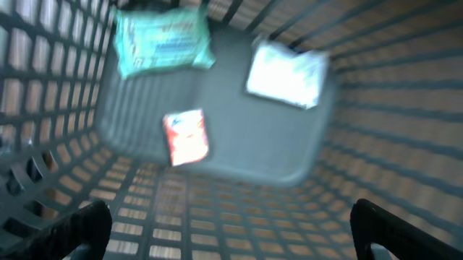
In the gripper's own frame, what is the left/right and up/down move toward the teal packet at (x=161, y=40)? Use a full sentence.
Answer: Aiming the tool tip at the teal packet at (x=161, y=40) without moving forward requires 91 millimeters to the left and 44 millimeters up.
What's the fingertip-to-target distance if the target is the grey plastic basket at (x=255, y=204)? Use a full sentence.
Answer: Measured from the fingertips, the grey plastic basket at (x=255, y=204) is 232 millimeters away.
Question for the scene: gripper goes 500 millimeters ahead in its facing direction — is the teal packet at (x=161, y=40) still beyond it? (Y/N)
Answer: N.
